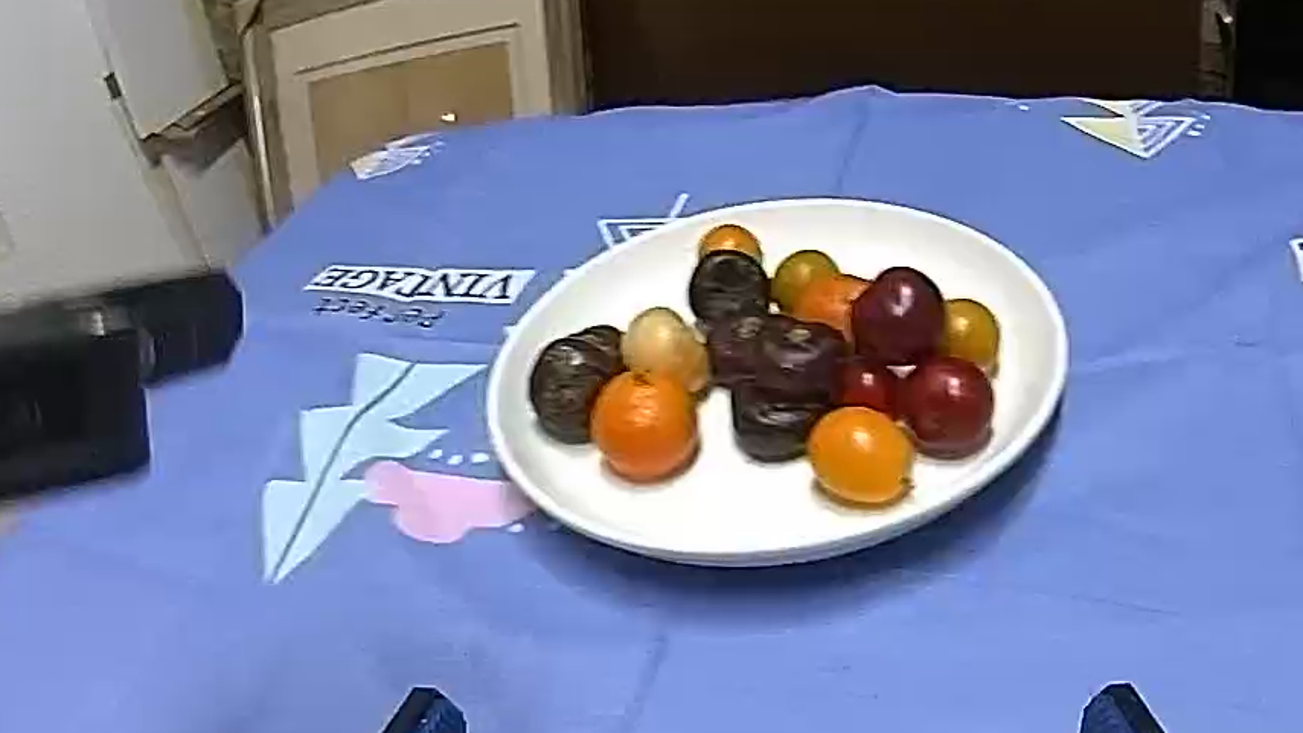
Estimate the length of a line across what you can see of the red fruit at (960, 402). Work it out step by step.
True size ≈ 3.6 cm
Endpoints: (911, 431), (990, 385)
Size in the image = √((990 − 911)² + (431 − 385)²) = 91 px
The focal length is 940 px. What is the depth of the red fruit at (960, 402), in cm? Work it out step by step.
Depth = focal length × true size / size in the image = 940 × 3.6 / 91 = 37.2 cm
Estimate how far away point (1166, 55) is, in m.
1.05
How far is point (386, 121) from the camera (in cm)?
129.3
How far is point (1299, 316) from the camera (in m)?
0.41
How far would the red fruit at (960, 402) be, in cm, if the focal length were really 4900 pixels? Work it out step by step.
Depth = focal length × true size / size in the image = 4900 × 3.6 / 91 = 193.8 cm
